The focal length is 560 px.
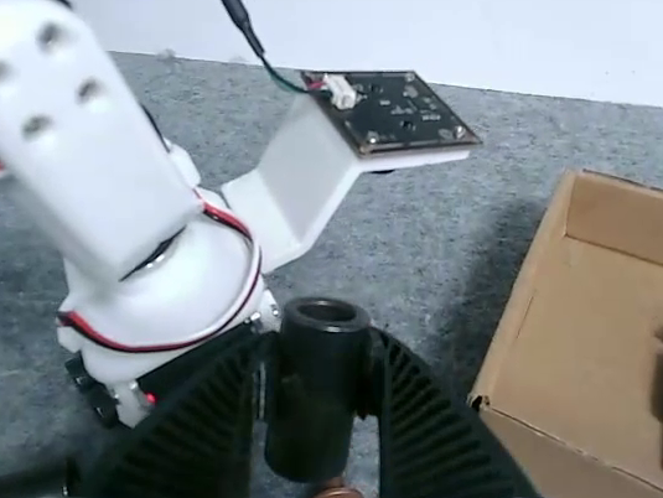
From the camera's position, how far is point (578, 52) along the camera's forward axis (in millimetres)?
410

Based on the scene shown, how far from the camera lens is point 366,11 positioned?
1.391 ft

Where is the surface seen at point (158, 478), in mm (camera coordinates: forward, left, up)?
(85, 26, -34)

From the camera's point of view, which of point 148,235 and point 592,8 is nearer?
point 148,235

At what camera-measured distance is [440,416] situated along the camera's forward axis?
3.77 inches

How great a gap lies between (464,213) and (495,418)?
15.8cm

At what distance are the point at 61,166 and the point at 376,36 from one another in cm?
36.0

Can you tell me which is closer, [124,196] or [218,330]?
[124,196]

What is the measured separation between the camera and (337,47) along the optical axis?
44.6 cm

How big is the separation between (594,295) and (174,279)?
0.210m

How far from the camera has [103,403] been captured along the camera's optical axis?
216 millimetres

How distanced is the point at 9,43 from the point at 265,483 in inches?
6.37

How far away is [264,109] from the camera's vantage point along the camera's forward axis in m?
0.412

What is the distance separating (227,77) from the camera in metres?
0.450

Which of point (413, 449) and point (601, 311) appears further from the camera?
point (601, 311)

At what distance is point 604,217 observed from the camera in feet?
0.943

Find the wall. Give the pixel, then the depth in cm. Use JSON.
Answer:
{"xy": [522, 295], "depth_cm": 21.9}

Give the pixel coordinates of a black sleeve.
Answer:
(322, 320)

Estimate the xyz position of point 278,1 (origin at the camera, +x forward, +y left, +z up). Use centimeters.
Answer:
(43.3, 4.1, 19.2)
